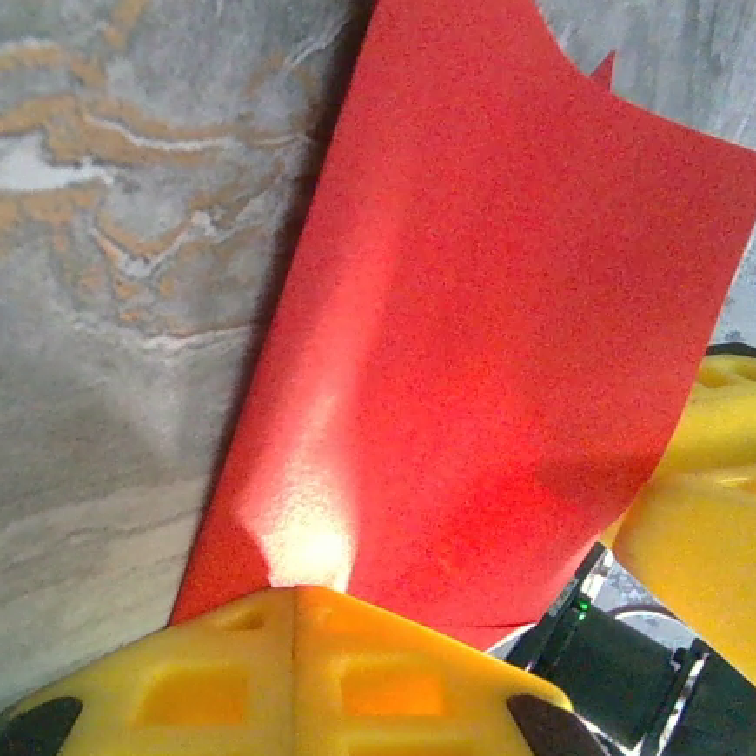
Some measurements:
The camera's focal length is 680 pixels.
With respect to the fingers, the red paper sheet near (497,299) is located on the right.
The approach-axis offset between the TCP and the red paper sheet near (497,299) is 18 millimetres.
